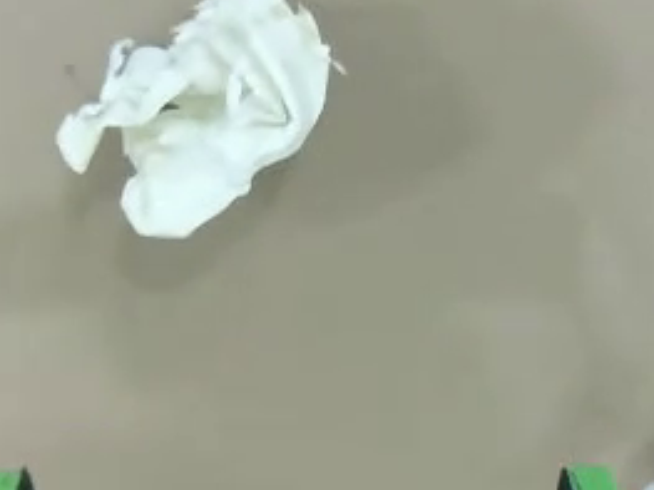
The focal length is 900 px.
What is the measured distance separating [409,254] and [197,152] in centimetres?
6.8

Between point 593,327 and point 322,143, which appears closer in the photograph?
point 322,143

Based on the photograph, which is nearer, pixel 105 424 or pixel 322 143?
pixel 322 143

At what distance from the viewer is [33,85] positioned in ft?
0.708

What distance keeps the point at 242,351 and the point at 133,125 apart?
2.84 inches

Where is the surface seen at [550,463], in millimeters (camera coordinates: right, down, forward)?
(67, 66, 261)

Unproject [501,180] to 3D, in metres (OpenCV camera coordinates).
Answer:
(0.045, -0.017, 0.230)

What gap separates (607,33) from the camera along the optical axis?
8.61 inches

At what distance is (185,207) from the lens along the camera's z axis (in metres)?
0.197

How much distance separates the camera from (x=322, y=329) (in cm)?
24.2

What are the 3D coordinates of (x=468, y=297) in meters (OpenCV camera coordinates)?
(0.038, 0.014, 0.241)

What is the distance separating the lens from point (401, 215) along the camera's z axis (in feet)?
0.762

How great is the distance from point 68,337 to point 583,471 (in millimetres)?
155

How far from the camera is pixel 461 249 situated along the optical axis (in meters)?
0.236

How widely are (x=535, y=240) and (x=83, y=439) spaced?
0.138m

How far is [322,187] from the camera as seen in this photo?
0.750 feet

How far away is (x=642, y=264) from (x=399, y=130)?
0.079 meters

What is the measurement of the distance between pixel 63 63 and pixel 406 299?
0.354 ft

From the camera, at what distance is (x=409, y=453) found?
0.842 feet

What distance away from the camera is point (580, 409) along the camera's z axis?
10.05 inches
